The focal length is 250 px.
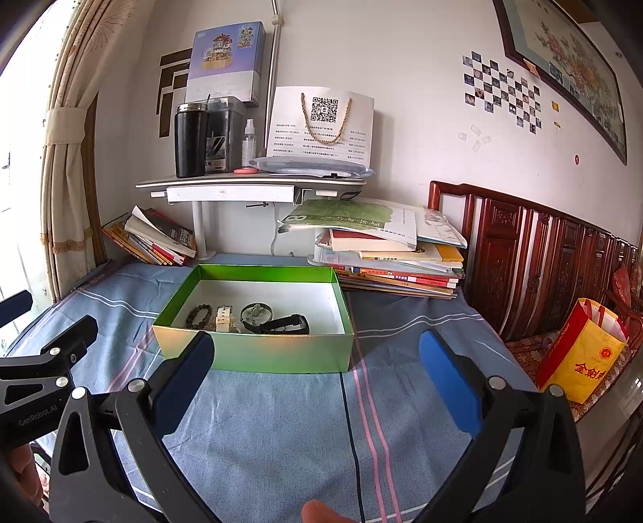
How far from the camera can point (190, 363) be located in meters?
0.08

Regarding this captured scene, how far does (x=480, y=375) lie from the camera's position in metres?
0.07

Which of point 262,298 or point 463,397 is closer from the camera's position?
point 463,397

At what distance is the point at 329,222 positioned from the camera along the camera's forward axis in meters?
0.45

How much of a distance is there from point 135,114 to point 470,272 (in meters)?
1.27

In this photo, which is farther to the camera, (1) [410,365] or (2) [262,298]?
(2) [262,298]

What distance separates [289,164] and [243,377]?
0.37m

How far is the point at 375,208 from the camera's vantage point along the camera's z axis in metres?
0.52

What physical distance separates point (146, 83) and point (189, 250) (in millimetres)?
604

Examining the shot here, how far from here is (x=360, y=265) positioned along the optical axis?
1.587 ft

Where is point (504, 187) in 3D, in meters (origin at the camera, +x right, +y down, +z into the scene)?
(0.657, -0.259, 0.661)

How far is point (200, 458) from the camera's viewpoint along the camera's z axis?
7.05 inches

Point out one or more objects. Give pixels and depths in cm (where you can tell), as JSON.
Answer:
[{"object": "black watch", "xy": [286, 324], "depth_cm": 40.5}, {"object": "dark green ring-shaped bracelet", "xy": [256, 311]}, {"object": "cream watch band", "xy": [223, 317]}, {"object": "red-yellow bag", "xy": [579, 355]}, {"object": "brown bead bracelet", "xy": [198, 316]}, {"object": "green box", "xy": [257, 355], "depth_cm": 29.9}]

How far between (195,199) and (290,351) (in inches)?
11.98

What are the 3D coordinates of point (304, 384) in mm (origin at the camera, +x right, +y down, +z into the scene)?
(-18, 165, 303)

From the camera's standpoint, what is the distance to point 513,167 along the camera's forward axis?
633 millimetres

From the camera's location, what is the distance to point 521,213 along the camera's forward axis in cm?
66.9

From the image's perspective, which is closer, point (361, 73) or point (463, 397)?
point (463, 397)
